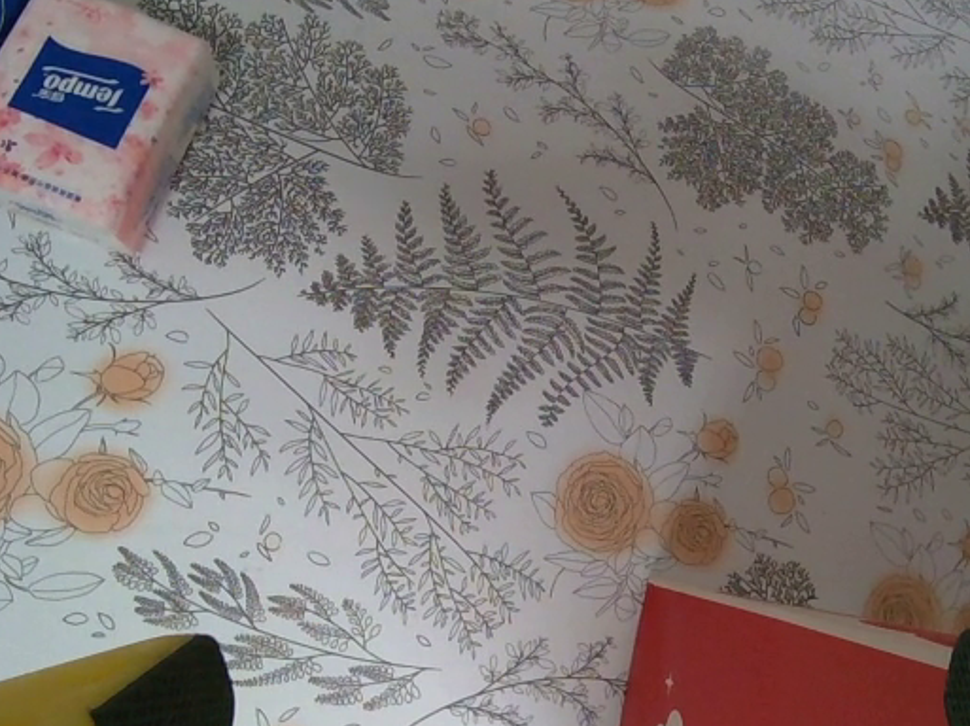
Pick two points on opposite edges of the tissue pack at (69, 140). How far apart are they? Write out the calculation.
Actual span ≈ 7.6 cm
Opposite edges: (33, 216), (132, 10)
Span in pixels = √((132 − 33)² + (216 − 10)²) = 229 px
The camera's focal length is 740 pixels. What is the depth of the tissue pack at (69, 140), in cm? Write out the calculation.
Depth = focal length × actual span ÷ span in pixels = 740 × 7.6 ÷ 229 = 24.6 cm
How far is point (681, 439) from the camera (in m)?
0.30
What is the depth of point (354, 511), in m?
0.27
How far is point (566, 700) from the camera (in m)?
0.28
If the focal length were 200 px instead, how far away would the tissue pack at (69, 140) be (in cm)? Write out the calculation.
Depth = focal length × actual span ÷ span in pixels = 200 × 7.6 ÷ 229 = 6.6 cm
